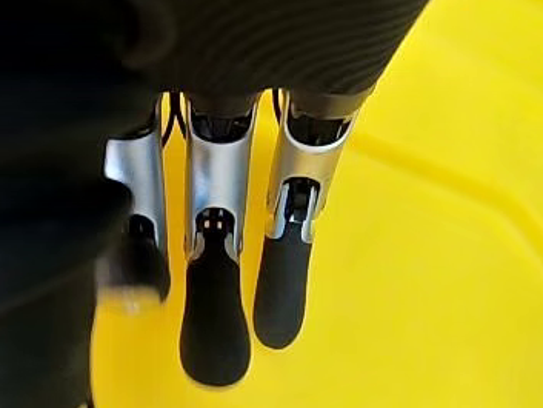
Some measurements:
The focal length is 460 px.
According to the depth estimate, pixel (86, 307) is 6.0 centimeters from the camera.
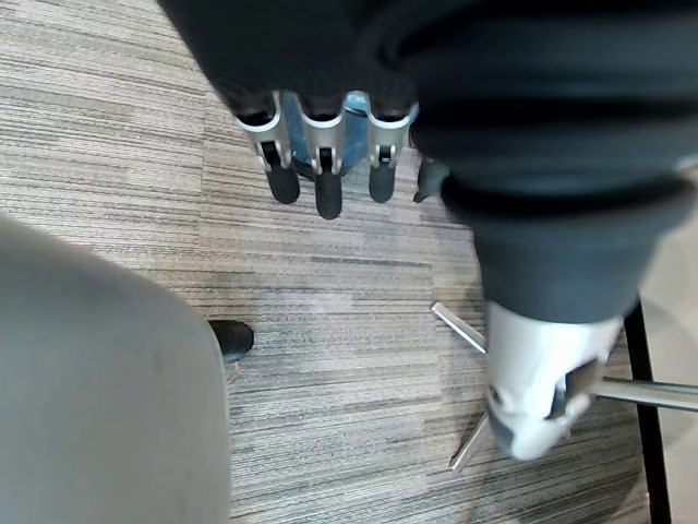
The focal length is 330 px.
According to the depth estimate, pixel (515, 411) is 11.5 centimeters from the camera.
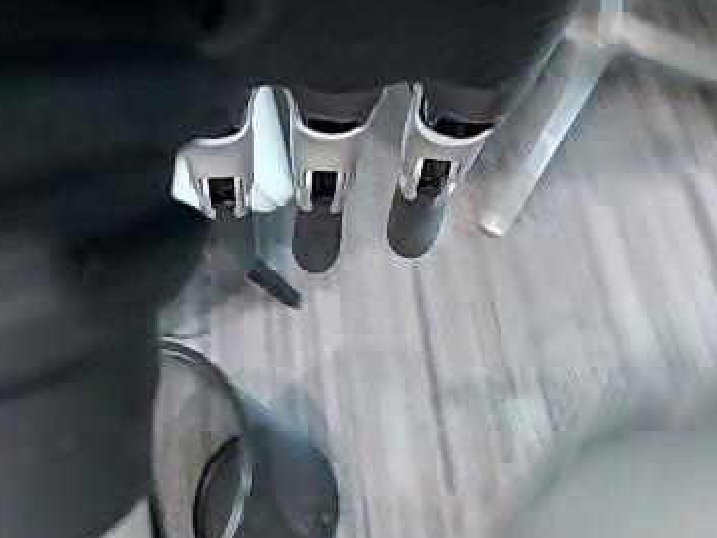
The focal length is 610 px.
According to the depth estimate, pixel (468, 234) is 72.8 centimeters from the camera.
